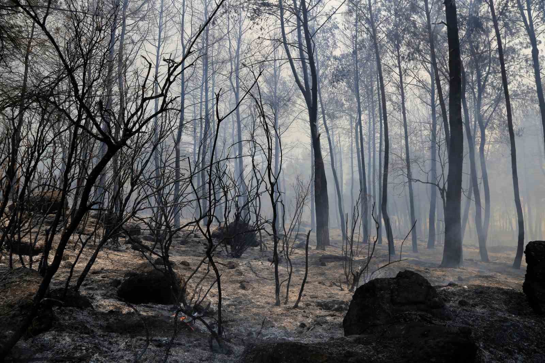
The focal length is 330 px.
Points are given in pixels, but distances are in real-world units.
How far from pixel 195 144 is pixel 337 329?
87.9 ft

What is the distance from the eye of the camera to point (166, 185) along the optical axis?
247 cm

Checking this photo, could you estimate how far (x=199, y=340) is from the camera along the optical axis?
2439 mm

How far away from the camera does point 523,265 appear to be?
12023mm

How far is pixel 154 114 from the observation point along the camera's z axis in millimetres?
1259

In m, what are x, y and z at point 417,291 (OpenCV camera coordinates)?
(1.12, 0.85, 2.55)

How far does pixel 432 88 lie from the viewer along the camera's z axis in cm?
1692

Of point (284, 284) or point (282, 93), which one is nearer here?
point (284, 284)

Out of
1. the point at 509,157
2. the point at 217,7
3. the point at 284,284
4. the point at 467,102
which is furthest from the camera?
the point at 509,157

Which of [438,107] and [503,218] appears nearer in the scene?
[438,107]

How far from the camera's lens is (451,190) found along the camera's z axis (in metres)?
8.60

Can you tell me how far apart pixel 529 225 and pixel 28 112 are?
4223 cm

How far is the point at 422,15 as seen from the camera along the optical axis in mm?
14906

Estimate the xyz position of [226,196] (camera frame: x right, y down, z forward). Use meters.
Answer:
(-0.37, 0.12, 2.67)

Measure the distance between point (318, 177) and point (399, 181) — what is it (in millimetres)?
38955

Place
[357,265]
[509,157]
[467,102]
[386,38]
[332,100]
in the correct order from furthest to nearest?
[509,157] > [332,100] > [467,102] > [386,38] > [357,265]

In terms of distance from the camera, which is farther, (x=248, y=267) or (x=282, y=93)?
(x=282, y=93)

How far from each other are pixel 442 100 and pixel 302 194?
6.80m

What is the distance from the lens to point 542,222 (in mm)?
38562

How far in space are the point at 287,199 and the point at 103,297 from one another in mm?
47893

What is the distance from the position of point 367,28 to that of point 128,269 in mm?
13237

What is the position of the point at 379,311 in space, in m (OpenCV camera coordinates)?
(0.79, 0.96, 2.45)

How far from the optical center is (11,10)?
106 inches
